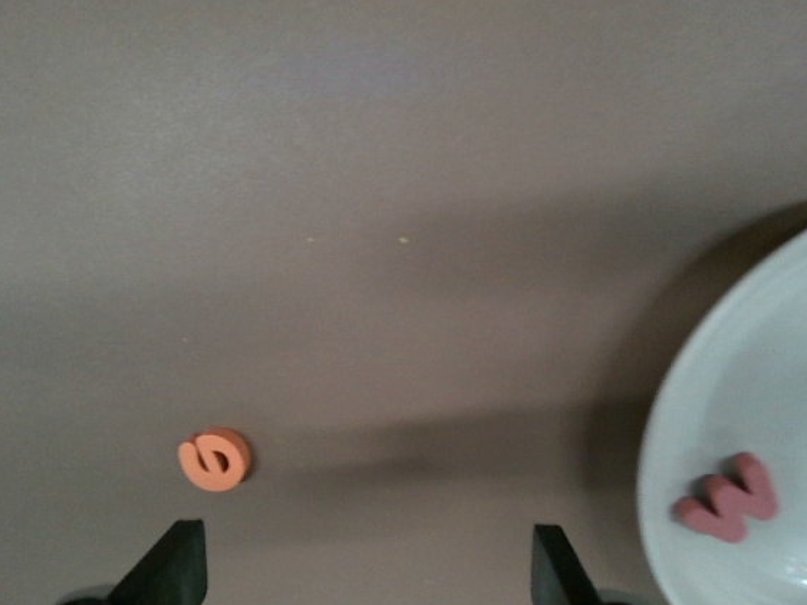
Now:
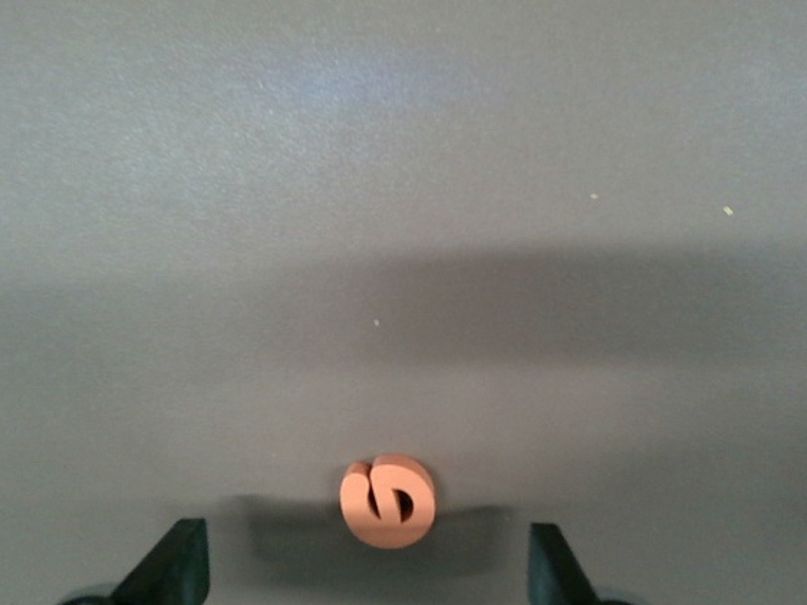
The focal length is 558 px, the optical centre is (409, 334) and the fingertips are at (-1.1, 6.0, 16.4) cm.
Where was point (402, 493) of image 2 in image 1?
[220, 453]
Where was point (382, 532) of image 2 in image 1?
[211, 480]
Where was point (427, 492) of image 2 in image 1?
[236, 451]
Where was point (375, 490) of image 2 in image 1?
[201, 452]
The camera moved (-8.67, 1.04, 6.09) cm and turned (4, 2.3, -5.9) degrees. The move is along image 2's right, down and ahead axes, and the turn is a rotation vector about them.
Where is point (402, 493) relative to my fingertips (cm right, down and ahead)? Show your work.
In image 1: (220, 453)
Lens distortion: small
Without the rotation = (220, 453) rotated by (-4, -2.3, 5.9) degrees = (178, 474)
Parallax in x = 178 − 402 = -224 px
Pixels from centre = 178 − 409 = -231 px
Depth = (focal length × move right − pixels from centre × move ahead) / parallax = (558 × (-8.67) − (-231) × 6.09) / (-224) = (-4837.86 − (-1406.79)) / (-224) = -3431.07 / (-224) = 15.3 cm
Right of the camera = (x − centre x) × depth / focal length = (402 − 409) × 15.3 / 558 = -0.2 cm
Down from the camera = (y − centre y) × depth / focal length = (493 − 334) × 15.3 / 558 = 4.4 cm
Offset = (right, down, depth) − fingertips = (-0.2, 4.4, 15.3) − (-1.1, 6.0, 16.4) = (0.9, -1.6, -1.1) cm
Between the fingers? maybe
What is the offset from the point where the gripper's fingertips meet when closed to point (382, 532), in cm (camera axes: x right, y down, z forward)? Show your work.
In image 1: (211, 480)
Lens distortion: small
Without the rotation = (211, 480) rotated by (-4, -2.3, 5.9) degrees = (165, 502)
Parallax in x = 165 − 382 = -217 px
Pixels from centre = 165 − 409 = -244 px
Depth = (focal length × move right − pixels from centre × move ahead) / parallax = (558 × (-8.67) − (-244) × 6.09) / (-217) = (-4837.86 − (-1485.96)) / (-217) = -3351.9 / (-217) = 15.4 cm
Right of the camera = (x − centre x) × depth / focal length = (382 − 409) × 15.4 / 558 = -0.7 cm
Down from the camera = (y − centre y) × depth / focal length = (532 − 334) × 15.4 / 558 = 5.5 cm
Offset = (right, down, depth) − fingertips = (-0.7, 5.5, 15.4) − (-1.1, 6.0, 16.4) = (0.4, -0.5, -1.0) cm
Between the fingers? yes
